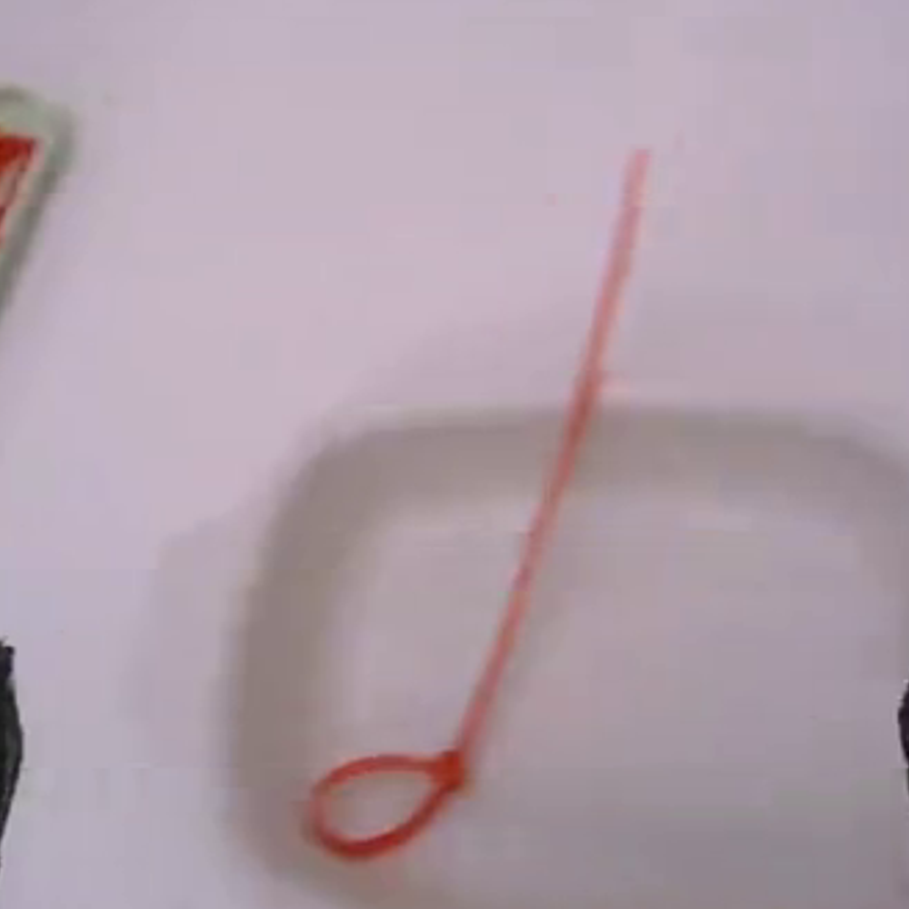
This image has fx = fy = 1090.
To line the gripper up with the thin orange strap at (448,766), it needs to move 0.005 m left.
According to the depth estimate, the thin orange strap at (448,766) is 0.290 m from the camera.
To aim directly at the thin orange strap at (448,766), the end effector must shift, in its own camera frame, down.
